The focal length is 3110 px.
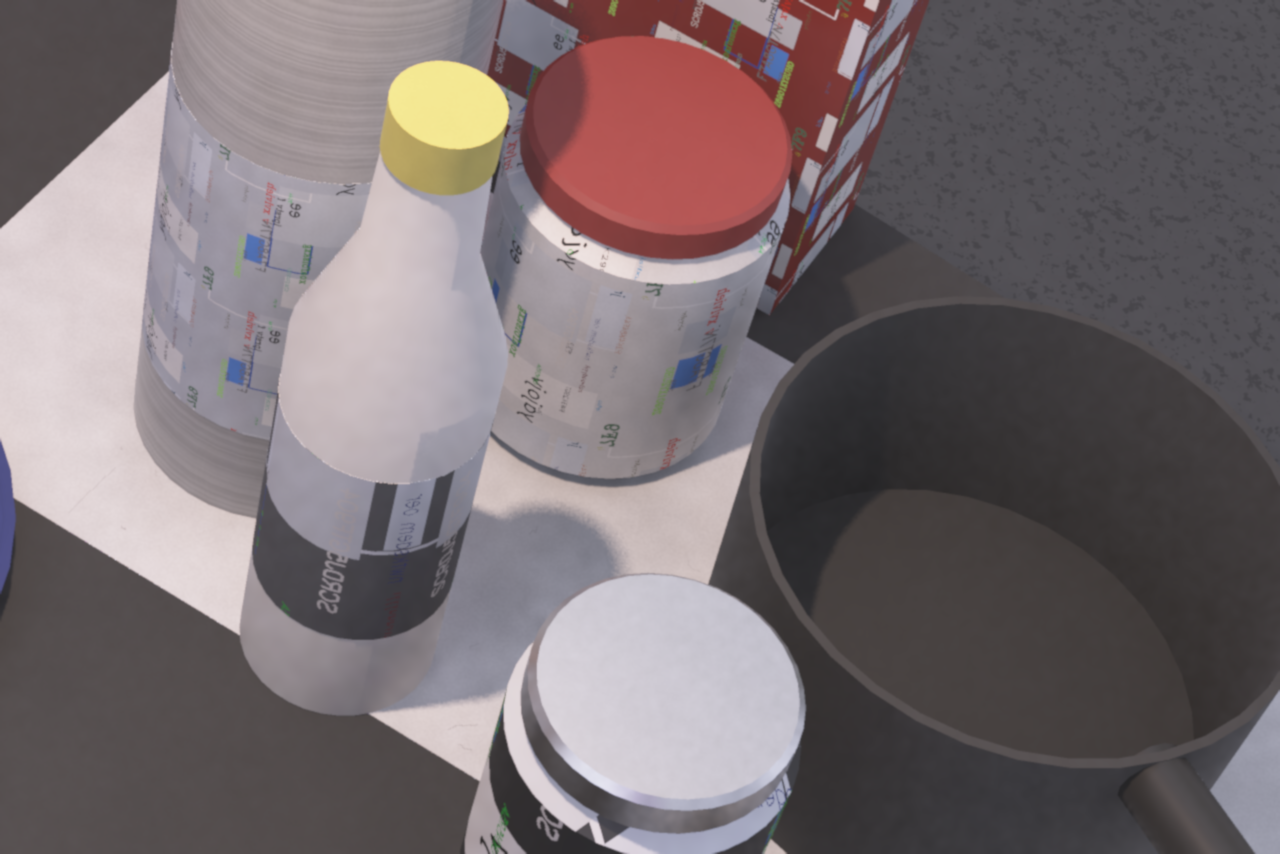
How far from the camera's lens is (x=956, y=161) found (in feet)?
7.053

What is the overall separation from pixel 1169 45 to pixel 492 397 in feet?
4.984

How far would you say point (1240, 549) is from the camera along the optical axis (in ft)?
3.129

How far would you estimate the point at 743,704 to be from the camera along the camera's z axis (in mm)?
782

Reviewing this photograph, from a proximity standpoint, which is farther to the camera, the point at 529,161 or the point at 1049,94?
the point at 1049,94

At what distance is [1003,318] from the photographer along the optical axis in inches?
37.73

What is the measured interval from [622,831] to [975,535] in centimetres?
27.6

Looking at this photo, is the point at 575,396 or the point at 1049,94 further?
the point at 1049,94

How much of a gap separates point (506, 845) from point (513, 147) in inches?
9.40

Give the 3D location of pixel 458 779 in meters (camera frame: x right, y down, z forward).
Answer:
(-0.054, 0.105, 0.922)

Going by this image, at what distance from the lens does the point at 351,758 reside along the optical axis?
92.0 cm

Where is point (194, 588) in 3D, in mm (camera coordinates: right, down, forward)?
(-136, 49, 946)

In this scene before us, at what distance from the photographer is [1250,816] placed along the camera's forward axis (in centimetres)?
97.0

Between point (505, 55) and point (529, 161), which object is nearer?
point (529, 161)

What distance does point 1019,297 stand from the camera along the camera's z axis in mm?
2080

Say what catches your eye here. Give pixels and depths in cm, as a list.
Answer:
- jar (643, 728): 77.1 cm

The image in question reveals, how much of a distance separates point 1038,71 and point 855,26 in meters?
1.290

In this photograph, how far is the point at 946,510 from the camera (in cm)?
101.8
